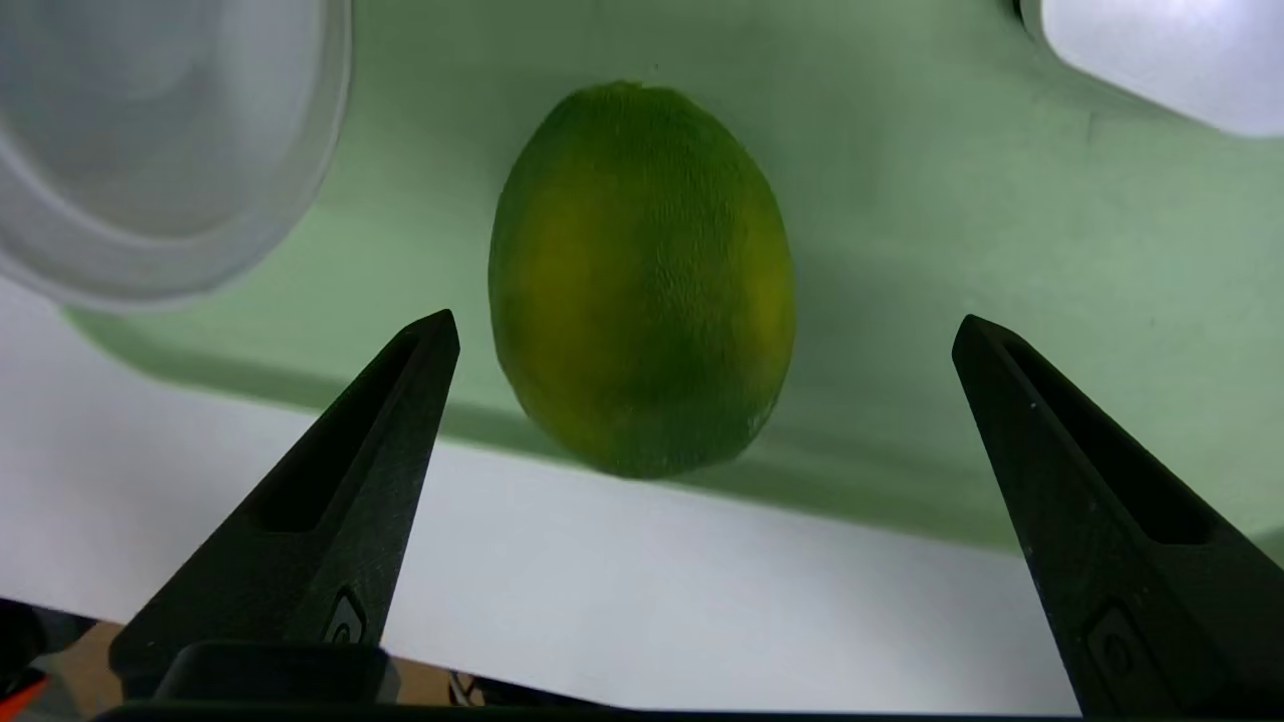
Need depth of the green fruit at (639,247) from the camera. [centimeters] 11.2 centimeters
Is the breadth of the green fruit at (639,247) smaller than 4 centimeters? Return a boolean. false
